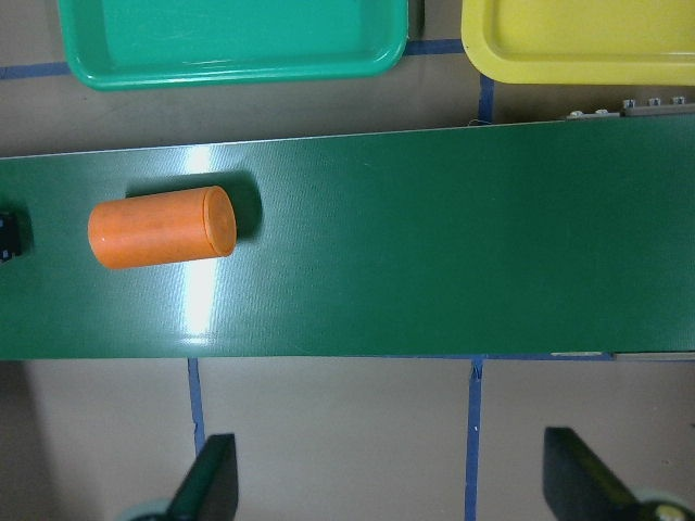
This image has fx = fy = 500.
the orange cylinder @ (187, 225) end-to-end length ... 9.0 cm
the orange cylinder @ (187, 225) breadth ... 4.3 cm
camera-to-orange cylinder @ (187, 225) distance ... 30.8 cm
